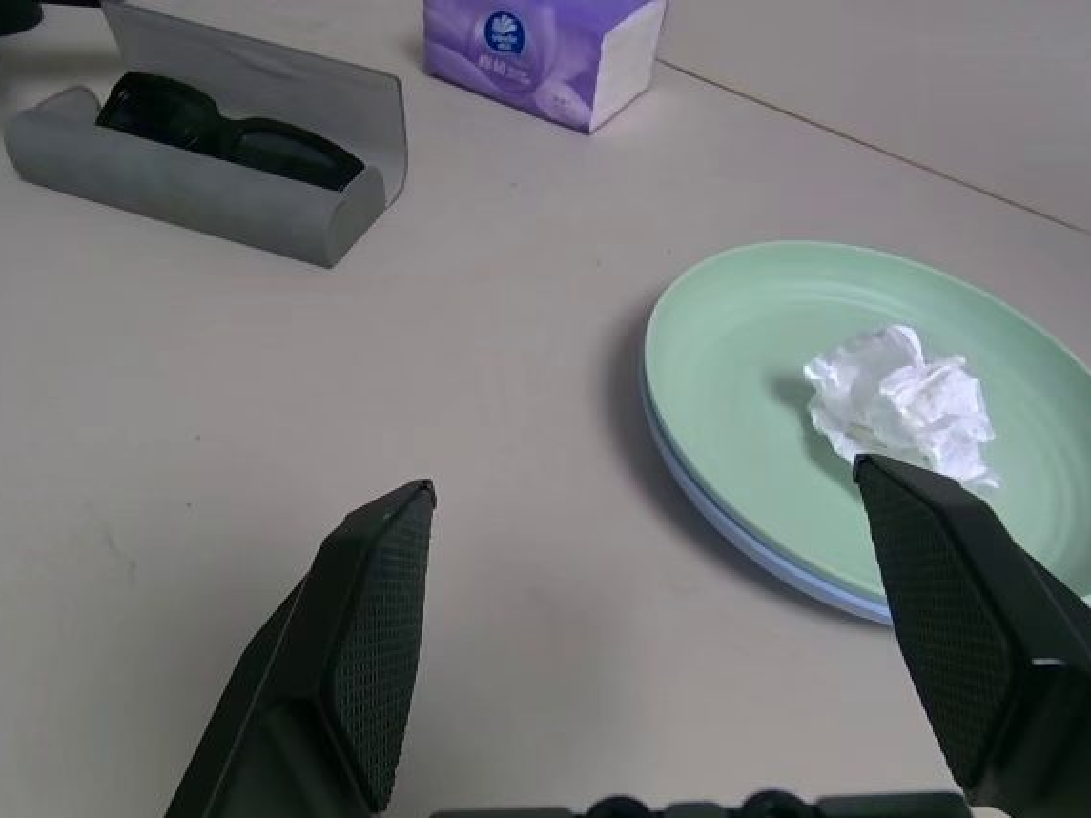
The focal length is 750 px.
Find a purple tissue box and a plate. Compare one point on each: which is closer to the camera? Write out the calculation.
Purple tissue box: pixel (569, 61), depth: about 42.6 cm
Plate: pixel (735, 328), depth: about 33.0 cm
Compare the depths: 33.0 < 42.6
Closer: plate
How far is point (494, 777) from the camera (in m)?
0.206
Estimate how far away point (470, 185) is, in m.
0.400
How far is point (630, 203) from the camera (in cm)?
41.5
